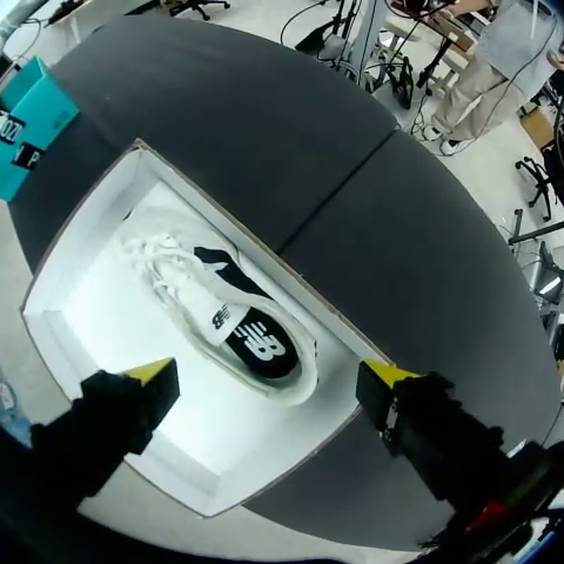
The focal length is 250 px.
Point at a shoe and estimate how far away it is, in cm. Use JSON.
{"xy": [234, 323], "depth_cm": 22.5}
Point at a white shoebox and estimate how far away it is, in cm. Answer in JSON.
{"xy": [225, 443], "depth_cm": 28.9}
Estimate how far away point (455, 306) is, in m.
0.310
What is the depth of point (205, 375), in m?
0.300
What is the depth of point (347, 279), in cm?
31.5
